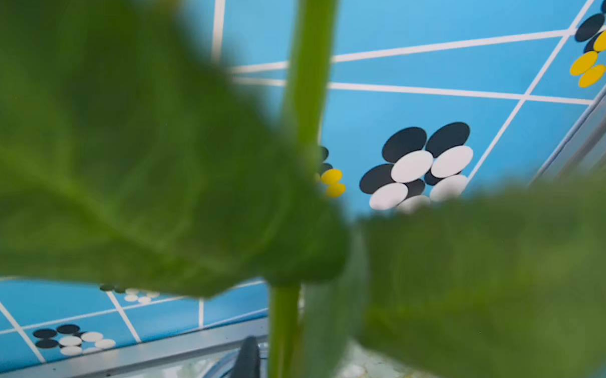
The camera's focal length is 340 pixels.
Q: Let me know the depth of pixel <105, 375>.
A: Its depth is about 41.3cm.
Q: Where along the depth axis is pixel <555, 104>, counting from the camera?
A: Close to 33.1cm.
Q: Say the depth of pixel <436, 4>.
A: Its depth is about 22.6cm.
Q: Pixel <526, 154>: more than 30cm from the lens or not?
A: Yes
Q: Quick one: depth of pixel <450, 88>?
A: About 28.3cm.
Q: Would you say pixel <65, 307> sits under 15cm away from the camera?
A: No
